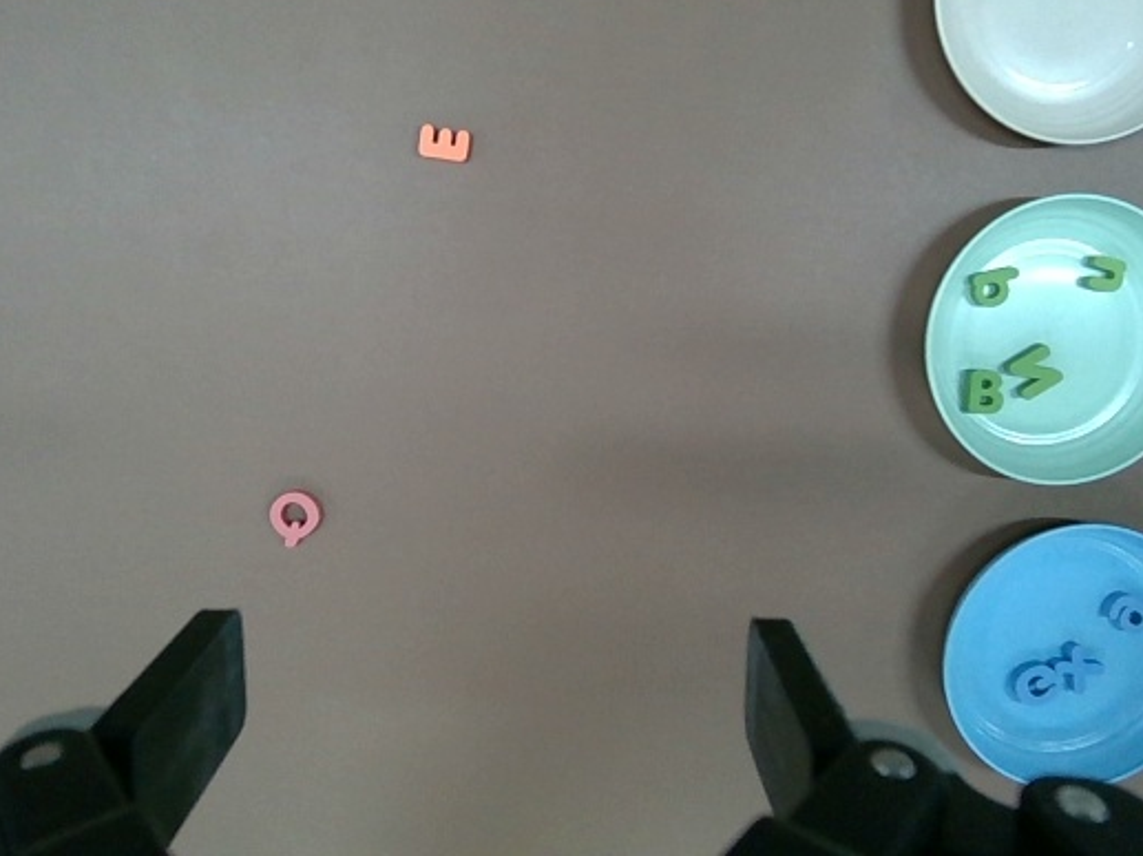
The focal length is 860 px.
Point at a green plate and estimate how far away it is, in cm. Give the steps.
Location: (1141, 339)
Endpoints: (1067, 195), (1067, 483)
Apparent size = 483 − 195 = 288 px
Physical size ≈ 19.8 cm
Depth = focal length × physical size ÷ apparent size = 860 × 19.8 ÷ 288 = 59.1 cm
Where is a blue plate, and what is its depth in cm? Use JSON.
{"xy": [1141, 691], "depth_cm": 62.5}
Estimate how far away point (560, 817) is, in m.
0.619
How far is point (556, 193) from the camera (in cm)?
57.1
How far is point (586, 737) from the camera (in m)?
0.614
